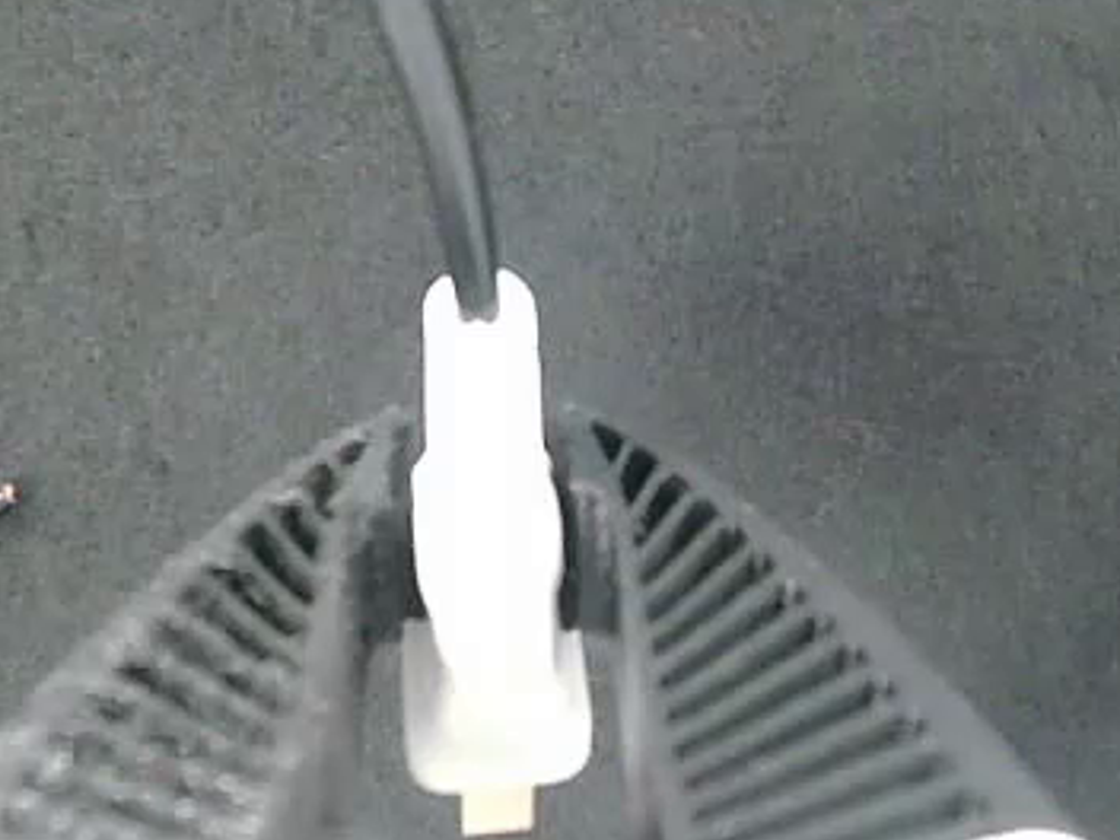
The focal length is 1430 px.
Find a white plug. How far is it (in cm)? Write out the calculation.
Pixel: (497, 714)
Edge pixels: (477, 324), (503, 829)
Apparent size = √((503 − 477)² + (829 − 324)²) = 506 px
True size ≈ 4.7 cm
Distance from the camera = focal length × true size / apparent size = 1430 × 4.7 / 506 = 13.3 cm
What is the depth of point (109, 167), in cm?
21.6
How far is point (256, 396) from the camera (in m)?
0.21
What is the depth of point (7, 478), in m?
0.20
